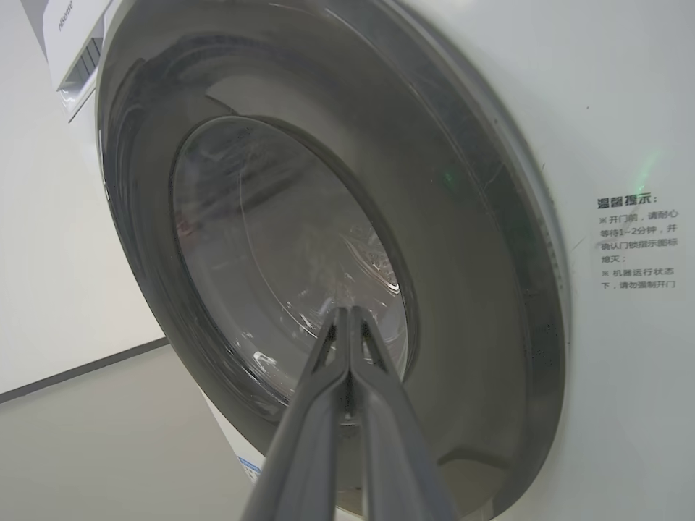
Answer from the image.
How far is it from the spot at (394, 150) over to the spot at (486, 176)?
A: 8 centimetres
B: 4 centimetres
B: 4 centimetres
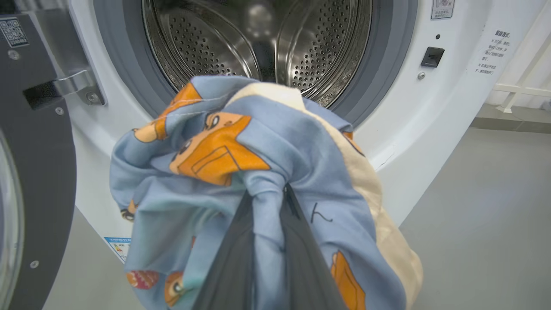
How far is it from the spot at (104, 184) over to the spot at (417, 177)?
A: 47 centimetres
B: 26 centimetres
A: 47 centimetres
